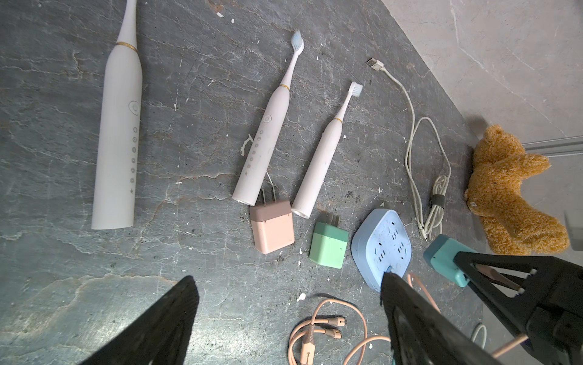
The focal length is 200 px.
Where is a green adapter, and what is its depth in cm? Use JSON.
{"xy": [331, 237], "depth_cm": 25.0}
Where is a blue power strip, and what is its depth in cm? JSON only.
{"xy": [381, 244], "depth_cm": 29.3}
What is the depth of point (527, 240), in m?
0.40
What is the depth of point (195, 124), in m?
0.20
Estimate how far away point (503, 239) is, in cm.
49.2
